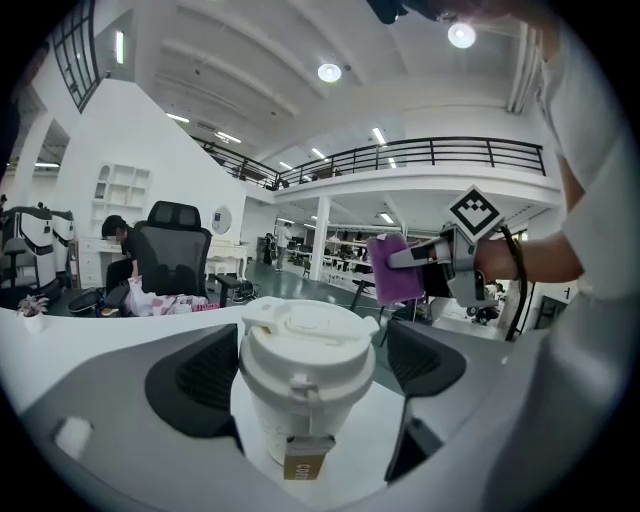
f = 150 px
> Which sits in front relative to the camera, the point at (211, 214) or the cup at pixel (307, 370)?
cup at pixel (307, 370)
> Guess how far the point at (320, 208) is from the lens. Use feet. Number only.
13
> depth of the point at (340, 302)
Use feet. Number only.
9
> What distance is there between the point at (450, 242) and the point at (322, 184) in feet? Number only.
14
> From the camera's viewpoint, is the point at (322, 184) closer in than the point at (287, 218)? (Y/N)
Y.
